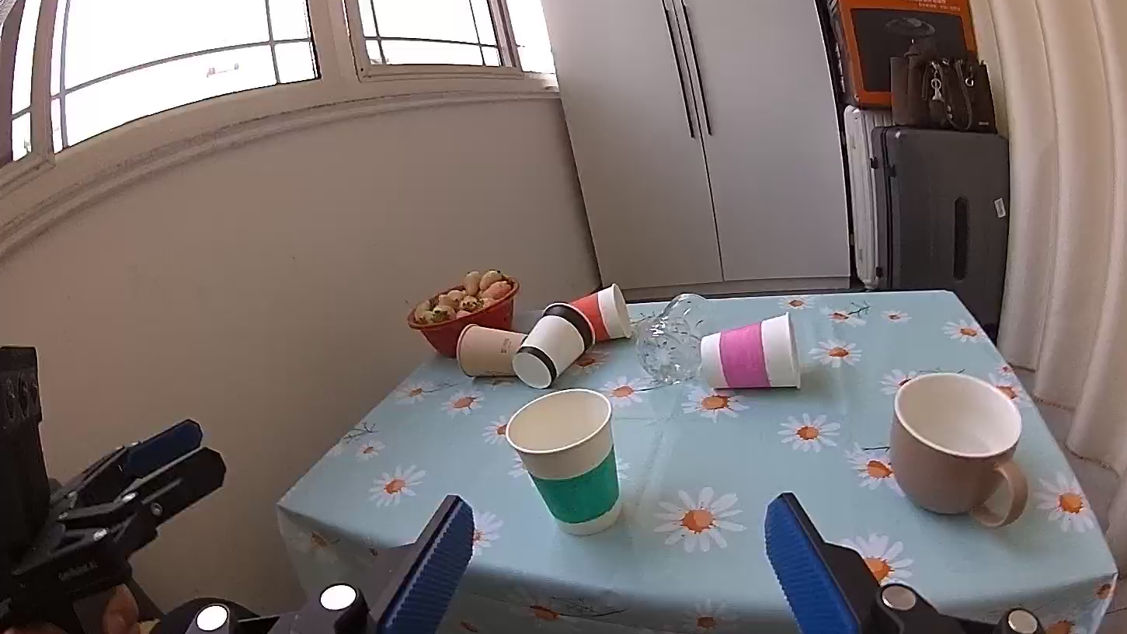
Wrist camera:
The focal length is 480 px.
Let me know the length of the green-banded paper cup @ (x=563, y=474). Use inches. Digits only.

4.1

What's the grasp width for the green-banded paper cup @ (x=563, y=474)? Use inches. Digits only.

2.4

The green-banded paper cup @ (x=563, y=474) and the tan cup @ (x=955, y=431): distance? Use inches. Digits only.

11.7

Estimate how far from the lens the green-banded paper cup @ (x=563, y=474) is. Use inches. Digits only.

12.2

